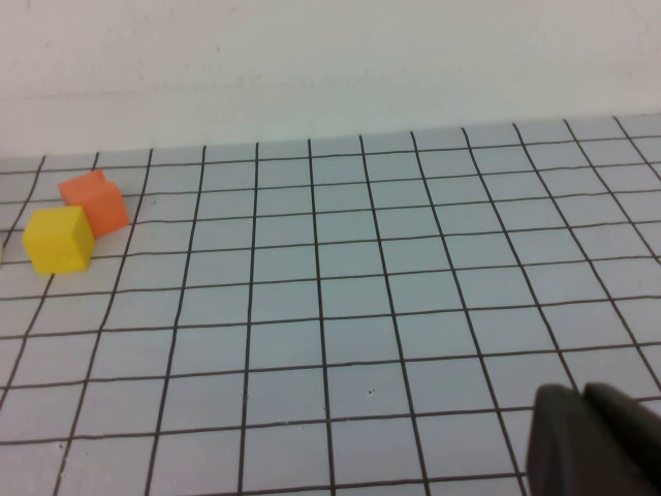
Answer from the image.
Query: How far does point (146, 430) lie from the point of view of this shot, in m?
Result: approximately 0.366 m
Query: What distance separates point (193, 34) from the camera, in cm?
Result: approximately 53.0 cm
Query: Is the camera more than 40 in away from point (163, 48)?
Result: no
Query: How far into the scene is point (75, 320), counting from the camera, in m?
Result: approximately 0.430 m
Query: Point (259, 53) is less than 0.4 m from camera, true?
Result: no
